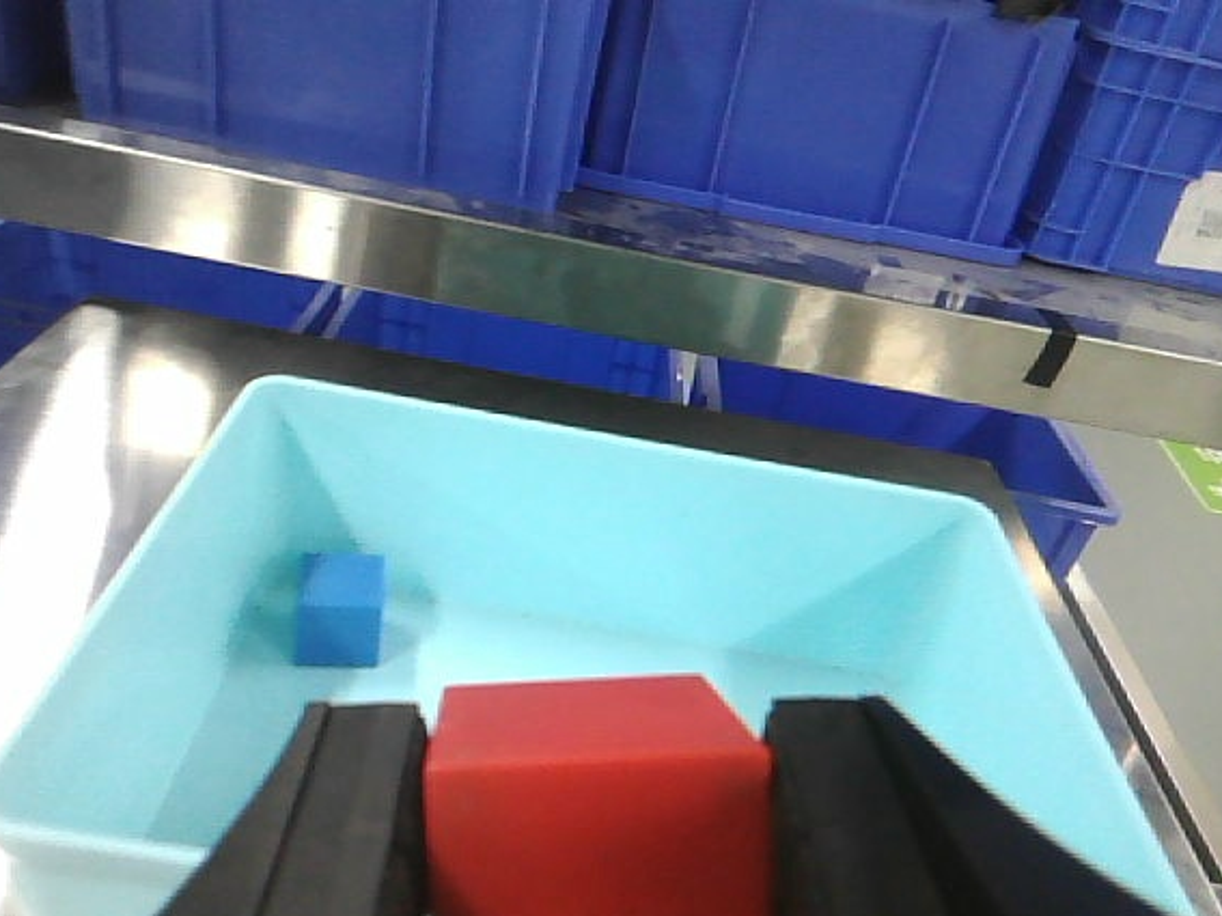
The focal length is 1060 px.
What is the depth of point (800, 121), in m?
0.766
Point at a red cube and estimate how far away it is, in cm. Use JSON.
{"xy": [602, 861], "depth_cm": 10.0}
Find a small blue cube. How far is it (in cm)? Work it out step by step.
Location: (343, 583)
Endpoints: (340, 552), (340, 664)
Span in pixels = 664 − 552 = 112 px
Actual span ≈ 4.6 cm
Distance from the camera = focal length × actual span / span in pixels = 1060 × 4.6 / 112 = 43.5 cm
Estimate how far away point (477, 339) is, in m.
1.440
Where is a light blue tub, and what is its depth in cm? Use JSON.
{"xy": [554, 550], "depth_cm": 47.2}
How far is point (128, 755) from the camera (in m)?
0.340
